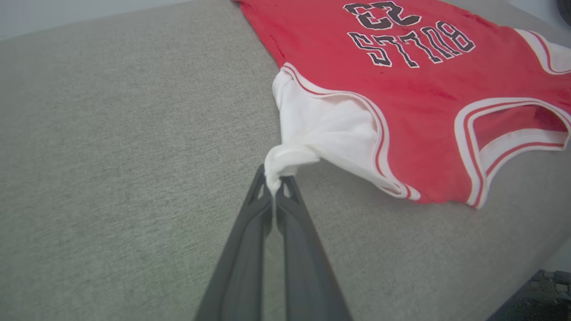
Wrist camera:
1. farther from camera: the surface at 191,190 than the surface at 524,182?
No.
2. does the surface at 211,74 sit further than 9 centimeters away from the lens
Yes.
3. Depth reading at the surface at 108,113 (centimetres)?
Approximately 18.0 centimeters.
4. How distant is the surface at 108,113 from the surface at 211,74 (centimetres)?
Approximately 9.4 centimeters.
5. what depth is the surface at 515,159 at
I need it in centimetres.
Approximately 18.8 centimeters.
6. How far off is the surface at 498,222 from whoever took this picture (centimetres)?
Approximately 15.5 centimeters.
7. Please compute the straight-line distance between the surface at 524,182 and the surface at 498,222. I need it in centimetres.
Approximately 5.7 centimeters.
